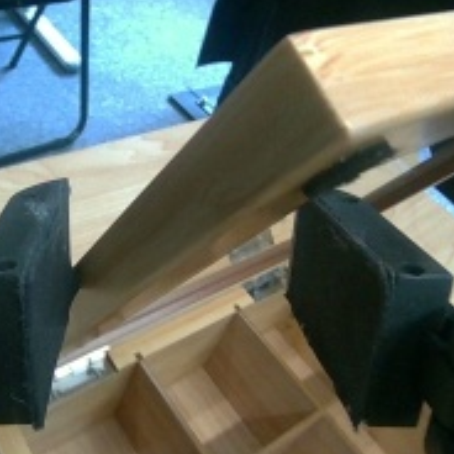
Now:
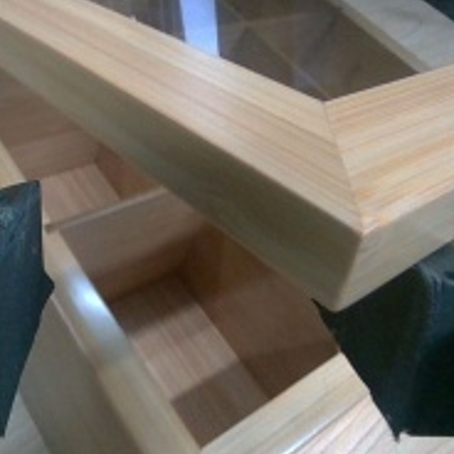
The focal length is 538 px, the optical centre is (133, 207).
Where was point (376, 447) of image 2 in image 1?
out of view
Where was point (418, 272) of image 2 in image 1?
on the gripper
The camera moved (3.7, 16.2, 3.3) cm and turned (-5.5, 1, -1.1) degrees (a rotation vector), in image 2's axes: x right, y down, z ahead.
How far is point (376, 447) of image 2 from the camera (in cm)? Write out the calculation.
In image 1: out of view, so can't triangulate
Depth ≈ 20.6 cm
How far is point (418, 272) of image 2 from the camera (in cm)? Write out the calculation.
In image 1: it moves with the camera, so can't triangulate
Depth ≈ 7.3 cm
